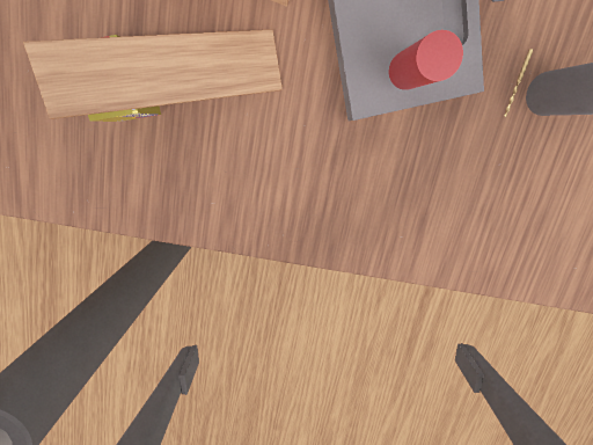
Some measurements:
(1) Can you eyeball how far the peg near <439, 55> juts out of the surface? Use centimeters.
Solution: 6.1
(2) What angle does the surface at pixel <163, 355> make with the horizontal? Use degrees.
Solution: 0
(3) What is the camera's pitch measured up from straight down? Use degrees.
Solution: 16
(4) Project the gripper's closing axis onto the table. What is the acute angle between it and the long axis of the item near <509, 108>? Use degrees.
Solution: 76
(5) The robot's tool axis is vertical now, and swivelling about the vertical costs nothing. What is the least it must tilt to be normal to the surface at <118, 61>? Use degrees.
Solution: 25
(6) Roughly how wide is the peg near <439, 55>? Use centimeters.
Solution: 2.9
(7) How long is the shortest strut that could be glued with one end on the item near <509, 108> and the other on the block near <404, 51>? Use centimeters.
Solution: 3.5
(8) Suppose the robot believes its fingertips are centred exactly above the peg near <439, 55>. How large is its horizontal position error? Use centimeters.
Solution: 14.4
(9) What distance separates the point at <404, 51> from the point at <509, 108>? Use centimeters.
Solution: 12.7
